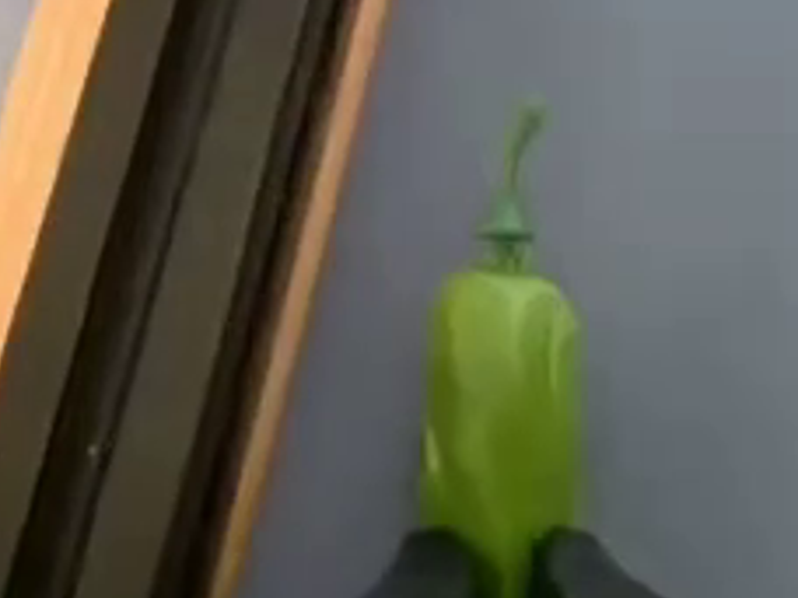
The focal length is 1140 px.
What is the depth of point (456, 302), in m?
0.099
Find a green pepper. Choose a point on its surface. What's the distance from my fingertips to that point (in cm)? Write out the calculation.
Where the fingertips would meet: pixel (507, 580), depth ≈ 11.0 cm
Green pepper: pixel (505, 319), depth ≈ 9.8 cm
Forward = object depth − fingertip depth = 9.8 − 11.0 = -1.2 cm
Right of the fingertips ≈ -0.1 cm
Down from the fingertips ≈ -2.4 cm
Straight-line distance = √(forward² + right² + down²) = √((-1.2)² + (-0.1)² + (-2.4)²) = 2.7 cm
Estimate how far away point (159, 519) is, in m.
0.095
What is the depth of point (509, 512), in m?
0.098
